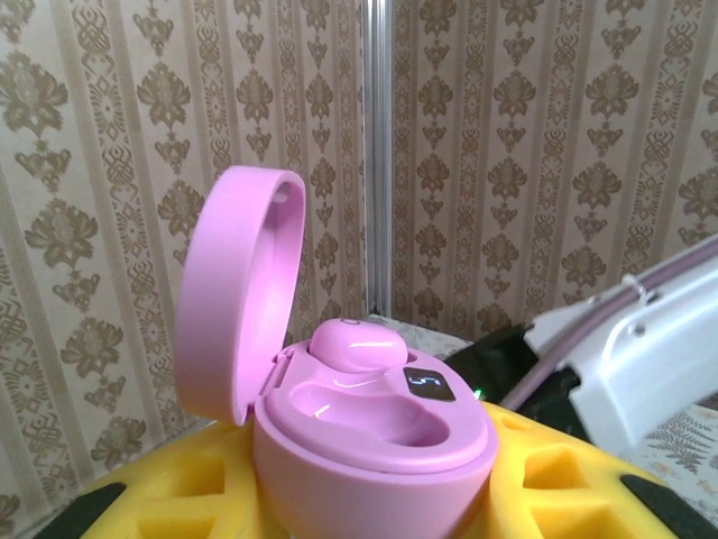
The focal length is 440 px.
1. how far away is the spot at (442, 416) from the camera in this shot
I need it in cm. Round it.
7 cm from the camera.
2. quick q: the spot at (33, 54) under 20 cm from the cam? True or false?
false
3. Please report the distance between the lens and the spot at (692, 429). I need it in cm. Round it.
Somewhere near 58 cm.
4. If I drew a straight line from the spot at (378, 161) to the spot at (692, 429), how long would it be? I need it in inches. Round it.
~26 in
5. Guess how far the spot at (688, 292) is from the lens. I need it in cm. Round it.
Approximately 20 cm.
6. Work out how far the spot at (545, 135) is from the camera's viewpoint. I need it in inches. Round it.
Approximately 27 in.
